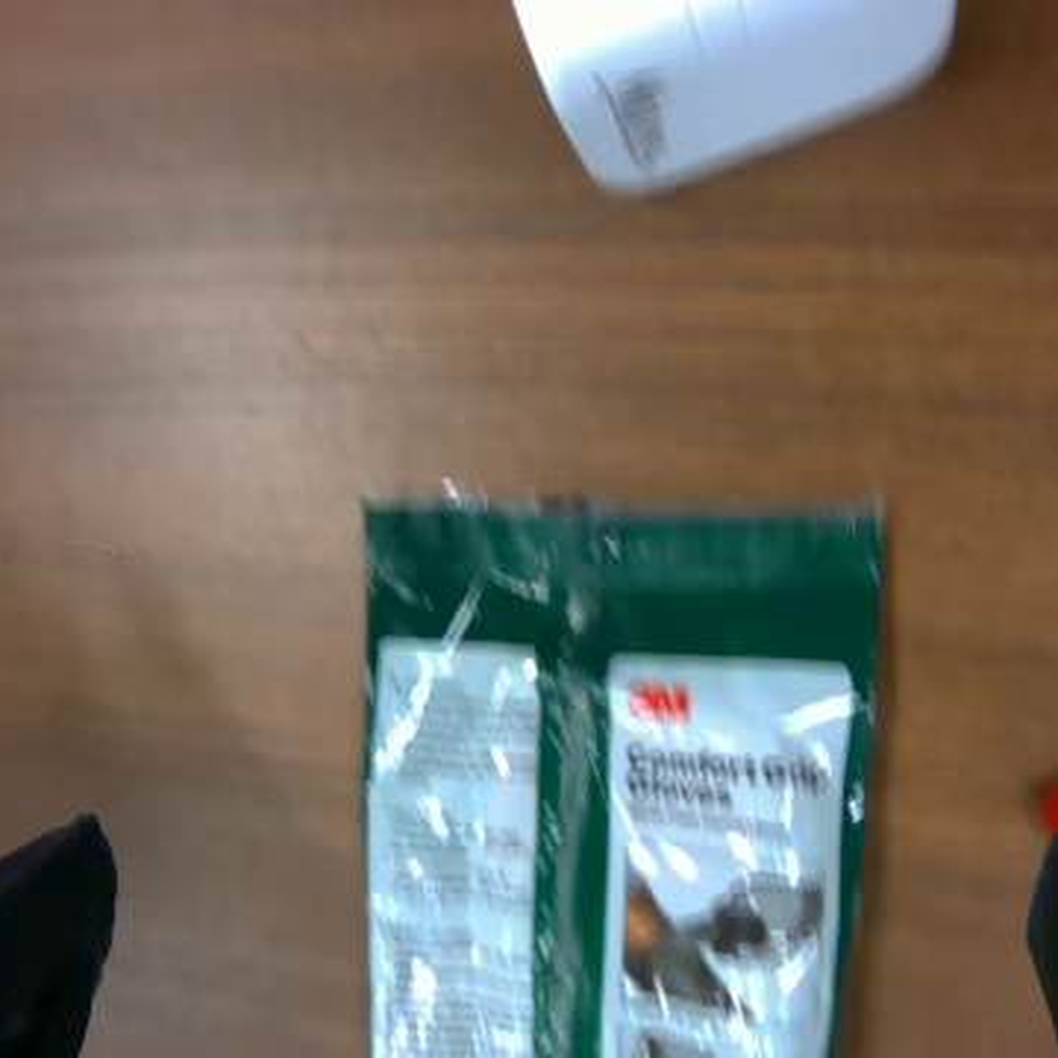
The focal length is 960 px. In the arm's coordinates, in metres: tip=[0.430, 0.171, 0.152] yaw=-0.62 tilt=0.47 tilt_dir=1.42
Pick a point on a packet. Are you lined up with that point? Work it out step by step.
Packet: pixel (624, 656)
Spot straight below the gripper: (706, 658)
Error right in the image ≈ -0.021 m
Error up in the image ≈ -0.002 m
Image right, in the arm's axes = (cos(yaw), sin(yaw)) = (cos(-0.62), sin(-0.62)) = (0.814, -0.581)
Image up, in the arm's axes = (-sin(yaw), cos(yaw)) = (0.581, 0.814)
Move = error right × image right + error up × image up = -0.021 × (0.814, -0.581) + (-0.002) × (0.581, 0.814) = (-0.018, 0.011) m
New position = tip + move = (0.430, 0.171) + (-0.018, 0.011) = (0.412, 0.182) m
Distance to move = √((-0.018)² + 0.011²) = 0.021 m
Lined up (within 0.02 m)? 0.021 ≥ 0.02, so no
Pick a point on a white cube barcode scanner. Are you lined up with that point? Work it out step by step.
White cube barcode scanner: pixel (689, 83)
Spot straight below the gripper: (706, 658)
Error right in the image ≈ -0.002 m
Error up in the image ≈ 0.129 m
Image right, in the arm's axes = (cos(yaw), sin(yaw)) = (cos(-0.62), sin(-0.62)) = (0.814, -0.581)
Image up, in the arm's axes = (-sin(yaw), cos(yaw)) = (0.581, 0.814)
Move = error right × image right + error up × image up = -0.002 × (0.814, -0.581) + 0.129 × (0.581, 0.814) = (0.073, 0.106) m
New position = tip + move = (0.430, 0.171) + (0.073, 0.106) = (0.503, 0.277) m
Distance to move = √(0.073² + 0.106²) = 0.129 m
Lined up (within 0.02 m)? 0.129 ≥ 0.02, so no
